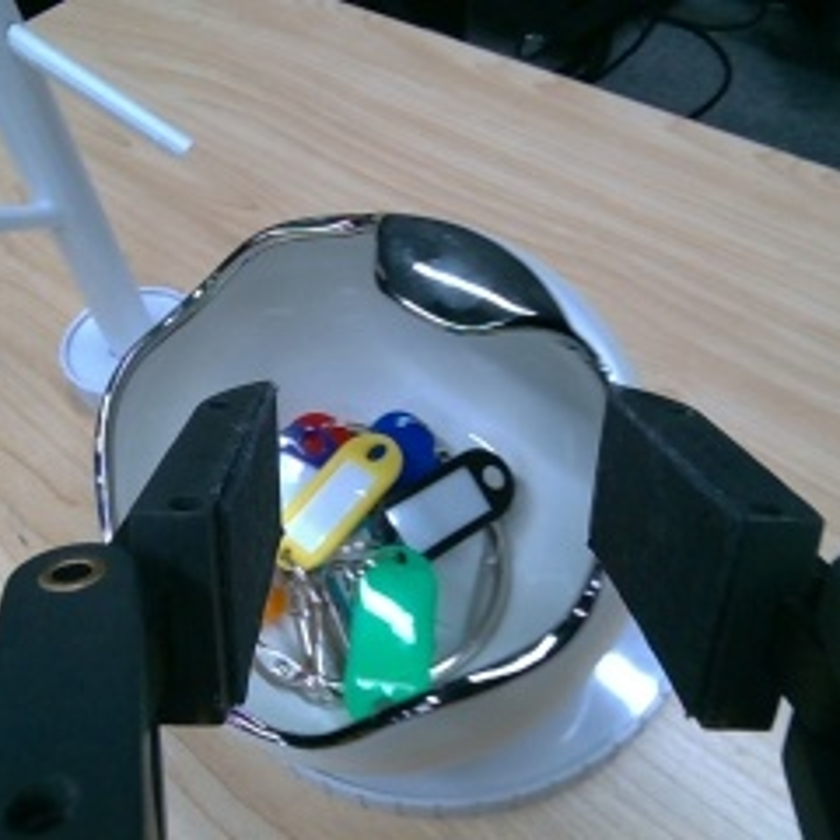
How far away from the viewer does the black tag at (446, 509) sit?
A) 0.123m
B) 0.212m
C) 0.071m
B) 0.212m

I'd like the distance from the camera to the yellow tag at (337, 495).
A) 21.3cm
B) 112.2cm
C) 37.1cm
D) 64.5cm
A) 21.3cm

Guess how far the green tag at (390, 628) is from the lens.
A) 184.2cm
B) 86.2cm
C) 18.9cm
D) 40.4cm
C) 18.9cm

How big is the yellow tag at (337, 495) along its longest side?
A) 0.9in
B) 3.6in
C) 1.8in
C) 1.8in

